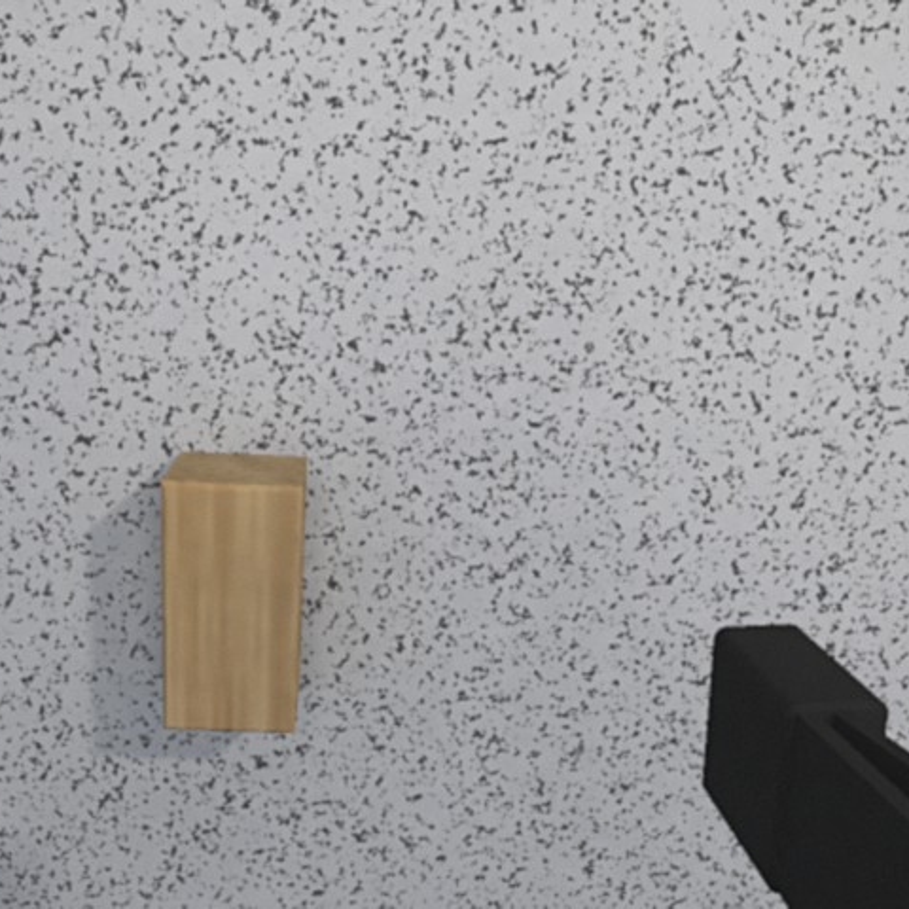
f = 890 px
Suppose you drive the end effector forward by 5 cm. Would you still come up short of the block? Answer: yes
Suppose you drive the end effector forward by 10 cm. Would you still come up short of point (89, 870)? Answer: yes
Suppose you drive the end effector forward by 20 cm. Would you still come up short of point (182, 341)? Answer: no
